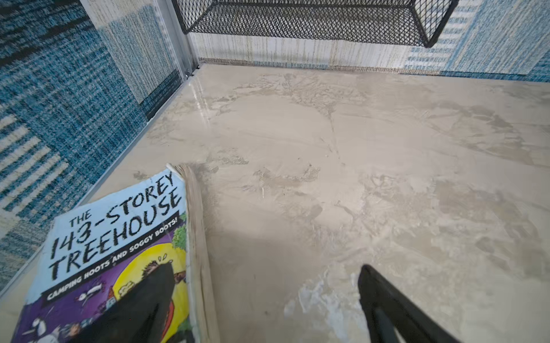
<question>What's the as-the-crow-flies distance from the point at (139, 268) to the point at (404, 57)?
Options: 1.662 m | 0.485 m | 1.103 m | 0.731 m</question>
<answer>0.485 m</answer>
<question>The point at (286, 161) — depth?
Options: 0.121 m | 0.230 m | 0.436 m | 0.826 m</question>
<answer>0.230 m</answer>
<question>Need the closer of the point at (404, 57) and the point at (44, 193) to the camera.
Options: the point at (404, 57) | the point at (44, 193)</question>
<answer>the point at (44, 193)</answer>
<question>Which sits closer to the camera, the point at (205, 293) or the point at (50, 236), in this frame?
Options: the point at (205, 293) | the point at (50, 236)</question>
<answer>the point at (205, 293)</answer>
